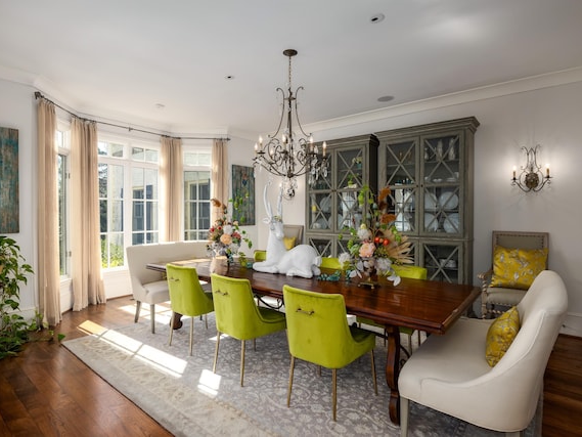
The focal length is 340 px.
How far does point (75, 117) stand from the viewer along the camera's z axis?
451 centimetres

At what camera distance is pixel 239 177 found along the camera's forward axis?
6172mm

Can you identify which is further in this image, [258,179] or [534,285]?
[258,179]

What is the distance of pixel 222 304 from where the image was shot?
2.66 metres

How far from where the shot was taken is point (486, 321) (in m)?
2.58

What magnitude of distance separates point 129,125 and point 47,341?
320cm

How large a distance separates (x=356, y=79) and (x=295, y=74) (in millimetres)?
690

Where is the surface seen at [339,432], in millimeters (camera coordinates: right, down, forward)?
(282, 1252, 2021)

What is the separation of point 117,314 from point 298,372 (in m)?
2.69

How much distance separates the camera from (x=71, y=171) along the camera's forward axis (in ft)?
14.6

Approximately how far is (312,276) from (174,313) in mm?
1505

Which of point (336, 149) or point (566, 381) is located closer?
point (566, 381)

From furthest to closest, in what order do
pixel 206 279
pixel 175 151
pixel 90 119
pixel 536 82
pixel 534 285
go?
pixel 175 151 > pixel 90 119 > pixel 536 82 > pixel 206 279 > pixel 534 285

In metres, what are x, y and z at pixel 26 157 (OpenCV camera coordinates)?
(-2.86, -0.66, 3.71)

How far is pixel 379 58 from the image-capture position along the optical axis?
10.7 ft

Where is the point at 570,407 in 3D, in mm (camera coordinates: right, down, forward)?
(1863, 1262, 2309)

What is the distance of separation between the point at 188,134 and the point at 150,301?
10.4 feet

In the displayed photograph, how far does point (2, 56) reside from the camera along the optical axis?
10.7 ft

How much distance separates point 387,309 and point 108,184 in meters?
4.56

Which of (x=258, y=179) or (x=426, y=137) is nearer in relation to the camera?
(x=426, y=137)

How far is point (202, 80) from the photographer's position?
12.4 ft

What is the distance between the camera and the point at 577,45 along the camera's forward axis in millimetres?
3026

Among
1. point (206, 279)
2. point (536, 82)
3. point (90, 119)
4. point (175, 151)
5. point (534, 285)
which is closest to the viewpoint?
point (534, 285)
